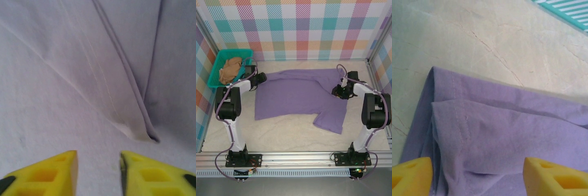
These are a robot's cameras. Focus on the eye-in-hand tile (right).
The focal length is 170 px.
the lavender t-shirt at pixel column 513, row 129 side relative to gripper (left/right): Right
the lavender t-shirt at pixel column 513, row 129 forward offset from the jaw tips along the approach axis: 4.5 cm
